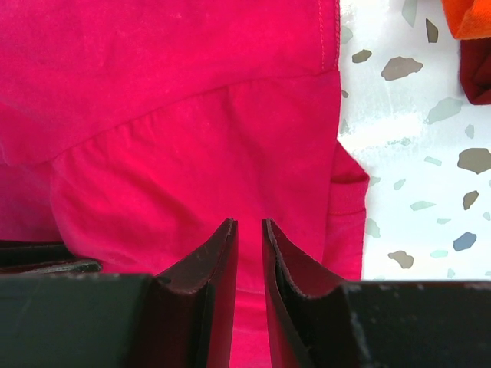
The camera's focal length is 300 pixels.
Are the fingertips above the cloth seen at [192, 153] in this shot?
No
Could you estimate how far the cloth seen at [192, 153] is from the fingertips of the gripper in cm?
7.1 cm
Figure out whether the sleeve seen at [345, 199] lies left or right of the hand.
Right
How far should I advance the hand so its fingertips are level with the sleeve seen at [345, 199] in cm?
3.5 cm
